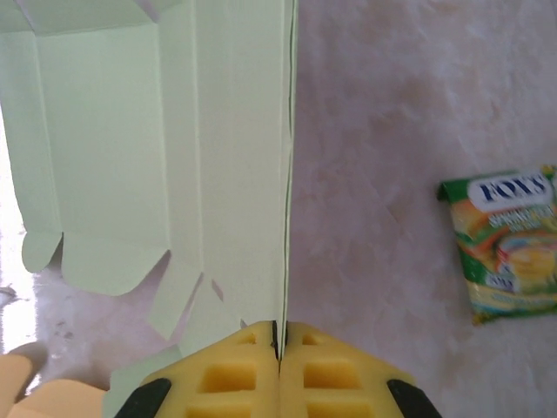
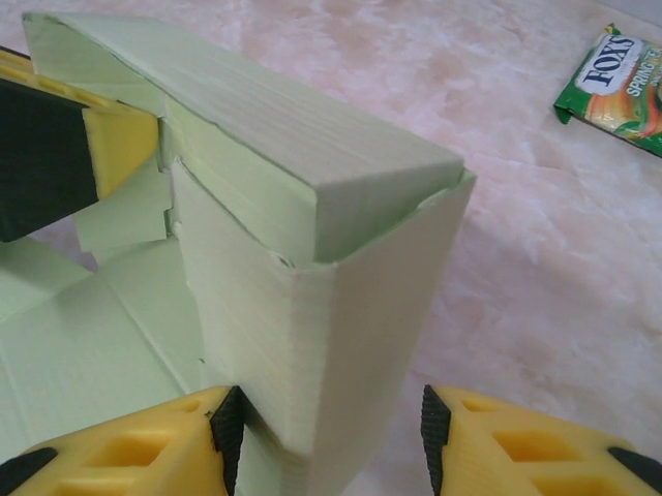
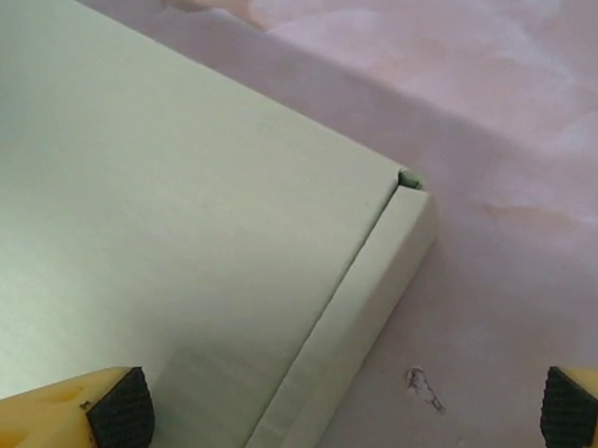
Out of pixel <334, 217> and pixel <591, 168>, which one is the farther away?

pixel <591, 168>

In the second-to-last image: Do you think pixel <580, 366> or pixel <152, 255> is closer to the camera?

pixel <152, 255>

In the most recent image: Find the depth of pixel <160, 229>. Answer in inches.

4.1

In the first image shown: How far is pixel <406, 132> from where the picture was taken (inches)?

13.9

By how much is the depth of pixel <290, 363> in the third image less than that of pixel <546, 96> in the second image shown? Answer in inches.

10.6

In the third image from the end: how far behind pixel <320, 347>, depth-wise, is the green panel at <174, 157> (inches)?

5.7

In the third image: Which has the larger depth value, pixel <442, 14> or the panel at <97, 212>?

pixel <442, 14>

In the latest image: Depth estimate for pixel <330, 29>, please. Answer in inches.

5.9

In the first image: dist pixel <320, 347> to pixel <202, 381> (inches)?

1.0

